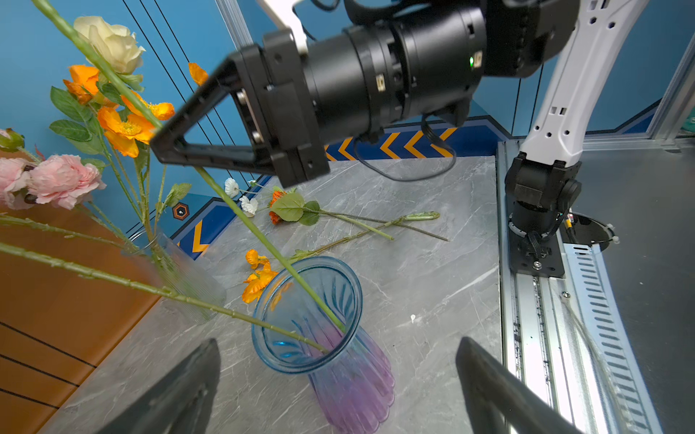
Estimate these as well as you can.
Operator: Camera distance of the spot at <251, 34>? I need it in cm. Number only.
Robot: 77.3
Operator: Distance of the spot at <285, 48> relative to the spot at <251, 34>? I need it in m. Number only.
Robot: 0.853
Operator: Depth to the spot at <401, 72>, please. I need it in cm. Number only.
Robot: 14.0
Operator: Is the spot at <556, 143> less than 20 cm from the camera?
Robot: No
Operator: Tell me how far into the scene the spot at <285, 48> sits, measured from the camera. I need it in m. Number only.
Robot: 0.104
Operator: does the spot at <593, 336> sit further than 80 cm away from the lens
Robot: No
